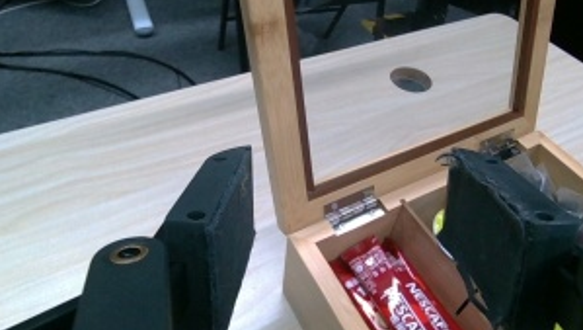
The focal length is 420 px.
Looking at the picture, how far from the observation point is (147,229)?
338 millimetres

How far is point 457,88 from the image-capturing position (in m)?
0.29

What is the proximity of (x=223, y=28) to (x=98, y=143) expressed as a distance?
112.4 cm

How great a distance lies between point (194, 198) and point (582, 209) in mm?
304

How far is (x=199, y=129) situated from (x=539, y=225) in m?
0.37

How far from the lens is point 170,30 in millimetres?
1679

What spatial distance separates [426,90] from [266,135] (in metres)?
0.12

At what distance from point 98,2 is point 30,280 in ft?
5.80

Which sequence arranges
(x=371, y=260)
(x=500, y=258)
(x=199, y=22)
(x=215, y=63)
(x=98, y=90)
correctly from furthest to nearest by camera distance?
1. (x=199, y=22)
2. (x=215, y=63)
3. (x=98, y=90)
4. (x=371, y=260)
5. (x=500, y=258)

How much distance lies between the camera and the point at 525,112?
31.8cm

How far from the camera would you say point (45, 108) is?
52.64 inches

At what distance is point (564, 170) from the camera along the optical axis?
12.14 inches

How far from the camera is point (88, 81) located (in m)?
1.44

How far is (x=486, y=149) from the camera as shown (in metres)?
0.31

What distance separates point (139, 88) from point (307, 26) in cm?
133.0

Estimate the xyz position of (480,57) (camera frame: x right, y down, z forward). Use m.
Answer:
(0.133, -0.076, 0.289)

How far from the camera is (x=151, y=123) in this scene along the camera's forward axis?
0.42 meters

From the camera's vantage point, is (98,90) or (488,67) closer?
(488,67)

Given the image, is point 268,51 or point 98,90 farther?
point 98,90

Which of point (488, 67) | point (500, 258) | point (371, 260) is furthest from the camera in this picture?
point (488, 67)

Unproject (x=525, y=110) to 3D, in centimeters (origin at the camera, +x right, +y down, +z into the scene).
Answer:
(18.2, -4.2, 31.7)

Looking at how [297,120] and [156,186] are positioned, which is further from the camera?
[156,186]

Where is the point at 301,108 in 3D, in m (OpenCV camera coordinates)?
(0.006, -0.030, 0.225)
